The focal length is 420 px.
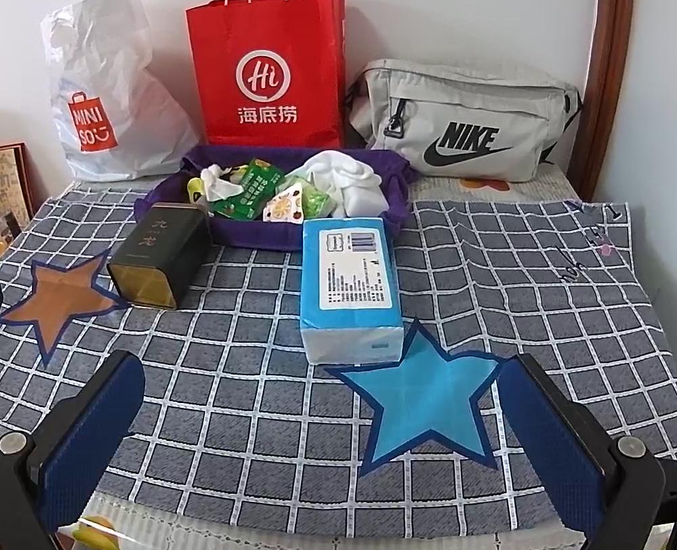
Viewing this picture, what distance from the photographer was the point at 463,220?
55.6 centimetres

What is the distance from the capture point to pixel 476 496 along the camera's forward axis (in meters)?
0.29

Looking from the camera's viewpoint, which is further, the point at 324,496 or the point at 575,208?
the point at 575,208

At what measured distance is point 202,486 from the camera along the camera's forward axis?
0.29m

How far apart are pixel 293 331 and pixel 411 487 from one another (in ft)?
0.64

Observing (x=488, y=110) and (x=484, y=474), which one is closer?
(x=484, y=474)

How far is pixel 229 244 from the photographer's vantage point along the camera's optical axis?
513 mm

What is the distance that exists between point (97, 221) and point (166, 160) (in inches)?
6.10

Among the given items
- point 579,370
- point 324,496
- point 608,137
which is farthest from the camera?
point 608,137

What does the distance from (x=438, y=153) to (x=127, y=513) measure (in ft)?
2.00

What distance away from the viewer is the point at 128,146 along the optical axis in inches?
22.88

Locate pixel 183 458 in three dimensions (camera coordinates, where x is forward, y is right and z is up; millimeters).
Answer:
(313, -128, -158)

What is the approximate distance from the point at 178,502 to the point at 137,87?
0.55m

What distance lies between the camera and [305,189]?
1.748 feet

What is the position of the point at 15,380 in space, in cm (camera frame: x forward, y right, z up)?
(34.6, -34.7, -12.5)

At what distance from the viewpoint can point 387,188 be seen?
57.2 cm

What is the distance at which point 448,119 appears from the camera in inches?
23.10

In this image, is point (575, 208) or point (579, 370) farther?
point (575, 208)

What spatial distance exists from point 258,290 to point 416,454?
0.25 meters

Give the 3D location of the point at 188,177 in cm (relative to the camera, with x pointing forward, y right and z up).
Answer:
(59.8, -23.0, 14.7)

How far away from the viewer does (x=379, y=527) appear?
0.892 ft

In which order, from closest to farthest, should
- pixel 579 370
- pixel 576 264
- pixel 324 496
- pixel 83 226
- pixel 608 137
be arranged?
pixel 324 496 → pixel 579 370 → pixel 576 264 → pixel 83 226 → pixel 608 137

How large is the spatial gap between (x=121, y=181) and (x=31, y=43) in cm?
43.9
